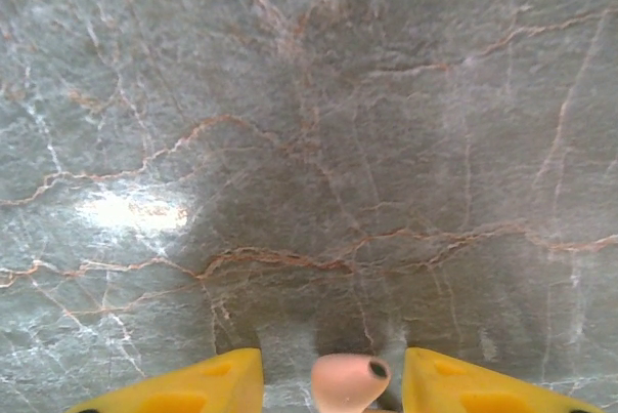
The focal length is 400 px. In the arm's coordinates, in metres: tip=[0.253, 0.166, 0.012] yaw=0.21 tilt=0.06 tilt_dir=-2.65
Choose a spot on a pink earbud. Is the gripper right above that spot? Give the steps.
Pink earbud: at (353, 394)
Where the gripper would land: (333, 366)
Gap right in the picture ≈ 0.004 m
Gap up in the picture ≈ 0.005 m (measured in the arm's xy plane; from this camera angle, the point appears below the landing spot)
Picture right, in the arm's axes = (cos(yaw), sin(yaw)) = (cos(0.21), sin(0.21)) = (0.978, 0.208)
Picture up, in the arm's axes = (-sin(yaw), cos(yaw)) = (-0.208, 0.978)
Move = gap right × picture right + gap up × picture up = 0.004 × (0.978, 0.208) + 0.005 × (-0.208, 0.978) = (0.003, 0.006) m
Goal = tip + move = (0.253, 0.166) + (0.003, 0.006) = (0.256, 0.172) m
Distance to move = √(0.003² + 0.006²) = 0.007 m
Lined up (within 0.02 m)? 0.007 < 0.02, so yes
